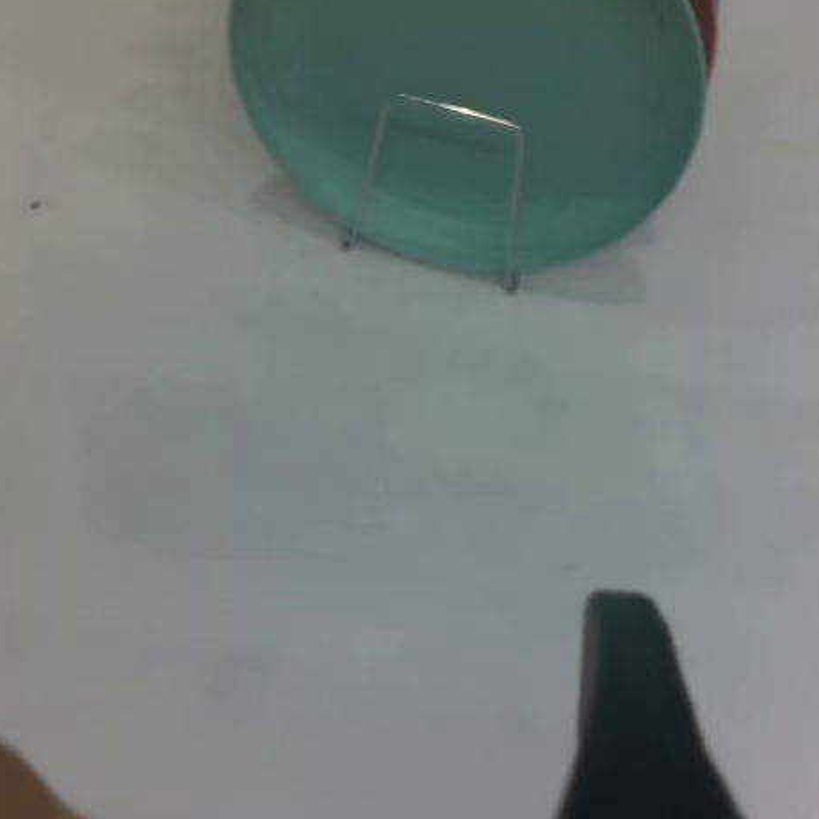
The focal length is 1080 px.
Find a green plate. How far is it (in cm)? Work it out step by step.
Pixel: (474, 100)
Endpoints: (253, 129), (700, 129)
Size in pixels = 700 − 253 = 447 px
True size ≈ 20.9 cm
Depth = focal length × true size / size in pixels = 1080 × 20.9 / 447 = 50.5 cm
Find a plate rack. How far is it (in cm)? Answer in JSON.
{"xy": [518, 193], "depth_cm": 53.0}
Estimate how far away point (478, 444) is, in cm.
48.9
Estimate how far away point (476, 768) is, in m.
0.414
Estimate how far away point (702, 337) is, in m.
0.533
